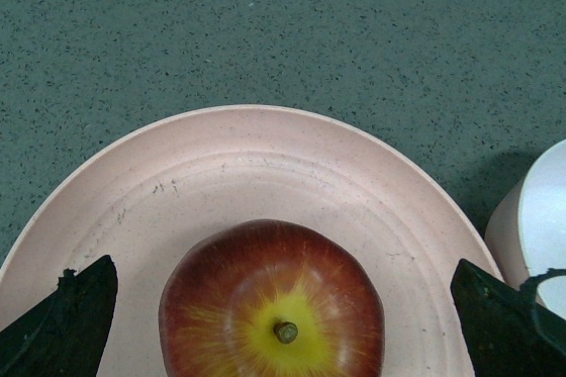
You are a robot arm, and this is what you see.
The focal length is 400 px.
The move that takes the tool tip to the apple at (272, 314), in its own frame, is 0.2 centimeters left, 2.4 centimeters down and 0.8 centimeters forward.
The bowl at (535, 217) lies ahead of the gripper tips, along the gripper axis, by 9.9 centimeters.
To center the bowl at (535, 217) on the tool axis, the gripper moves 14.4 centimeters right and 4.8 centimeters down.
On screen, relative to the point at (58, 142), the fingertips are lower.
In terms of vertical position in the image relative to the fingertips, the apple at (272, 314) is further down.
